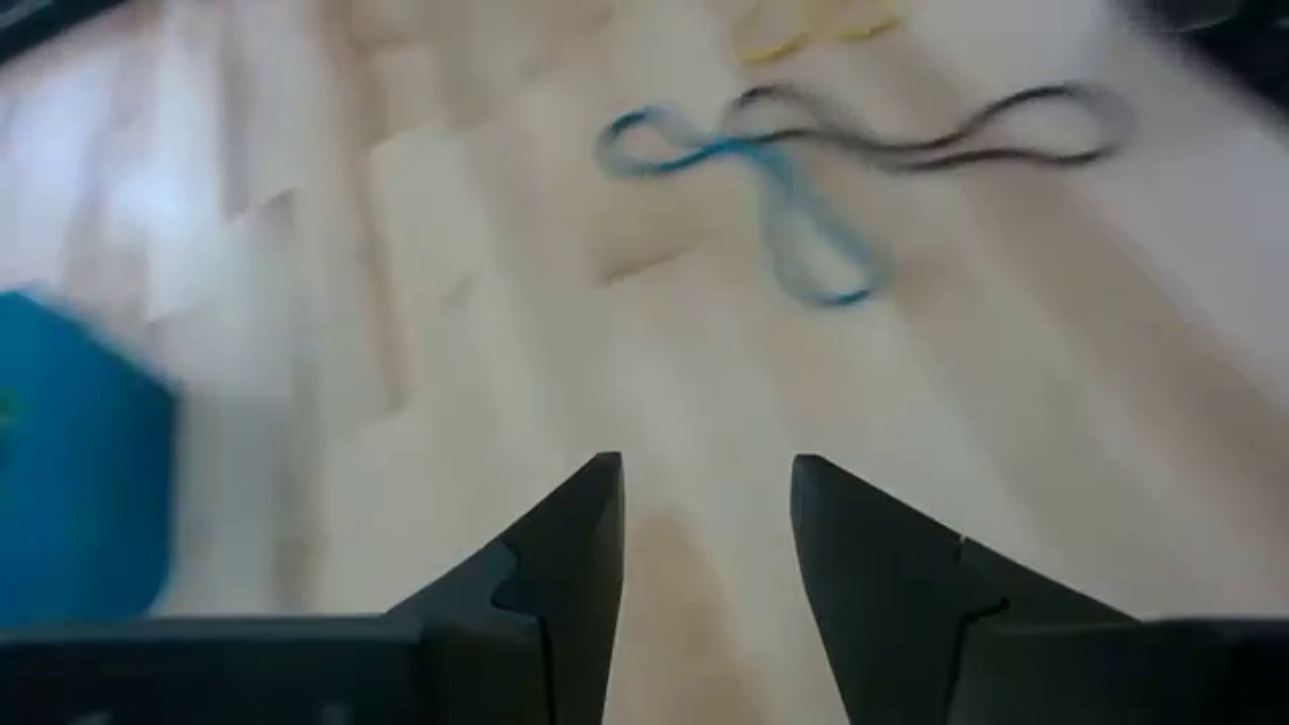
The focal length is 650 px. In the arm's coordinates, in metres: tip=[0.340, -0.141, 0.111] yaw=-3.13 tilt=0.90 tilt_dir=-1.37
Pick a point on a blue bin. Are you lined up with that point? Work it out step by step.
Blue bin: pixel (87, 425)
Where the gripper would land if it went straight down: (762, 599)
Offset right in the picture ~ -0.241 m
Offset up in the picture ~ 0.064 m
Picture right, in the arm's axes = (cos(yaw), sin(yaw)) = (cos(-3.13), sin(-3.13)) = (-1.000, -0.012)
Picture up, in the arm's axes = (-sin(yaw), cos(yaw)) = (0.012, -1.000)
Move = offset right * picture right + offset up * picture up = -0.241 * (-1.000, -0.012) + 0.064 * (0.012, -1.000) = (0.242, -0.061) m
Target = tip + move = (0.340, -0.141) + (0.242, -0.061) = (0.582, -0.202) m
Length of the move = sqrt(0.242**2 + (-0.061)**2) = 0.250 m
Lined up (within 0.02 m)? 0.250 >= 0.02, so no
